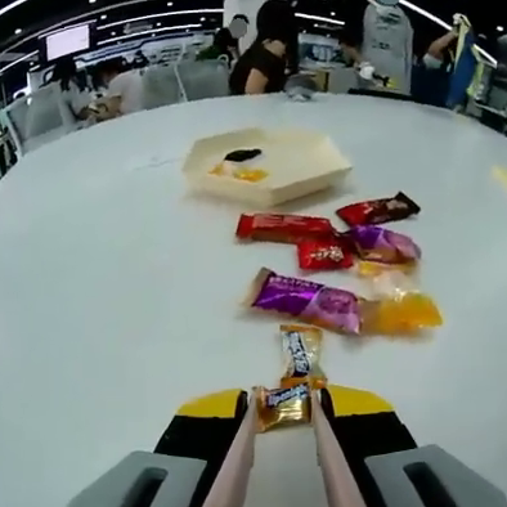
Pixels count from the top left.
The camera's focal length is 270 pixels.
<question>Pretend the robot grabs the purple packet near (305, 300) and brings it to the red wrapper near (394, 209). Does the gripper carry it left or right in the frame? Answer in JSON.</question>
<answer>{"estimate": "right"}</answer>
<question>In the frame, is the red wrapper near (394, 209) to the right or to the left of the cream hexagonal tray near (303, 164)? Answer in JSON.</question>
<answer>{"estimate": "right"}</answer>
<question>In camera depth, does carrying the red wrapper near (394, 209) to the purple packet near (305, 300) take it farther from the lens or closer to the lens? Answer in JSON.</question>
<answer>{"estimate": "closer"}</answer>
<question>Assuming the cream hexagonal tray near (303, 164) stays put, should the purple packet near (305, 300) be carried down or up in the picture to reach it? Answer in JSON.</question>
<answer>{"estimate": "up"}</answer>
